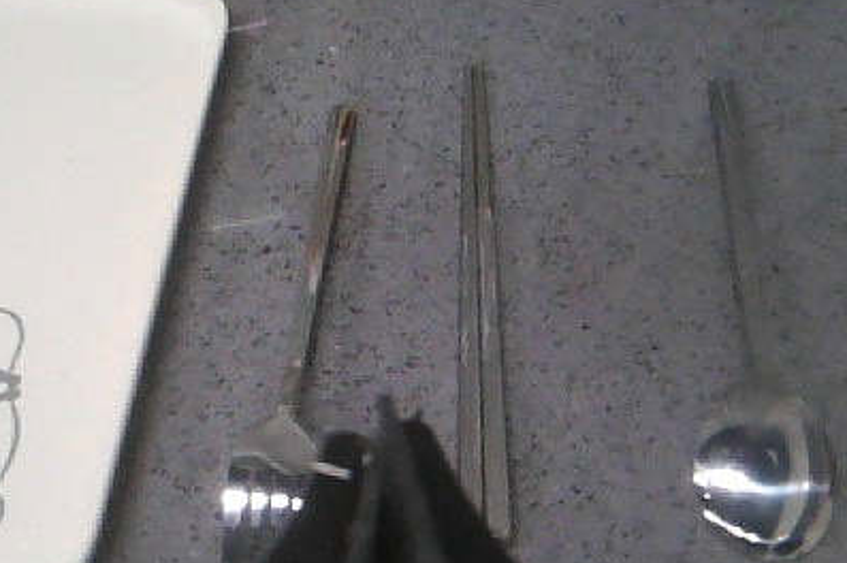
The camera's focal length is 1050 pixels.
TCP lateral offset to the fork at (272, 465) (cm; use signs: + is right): -3
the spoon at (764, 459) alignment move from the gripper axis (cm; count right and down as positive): 11, 9
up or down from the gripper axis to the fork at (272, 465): down
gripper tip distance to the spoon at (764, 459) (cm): 20
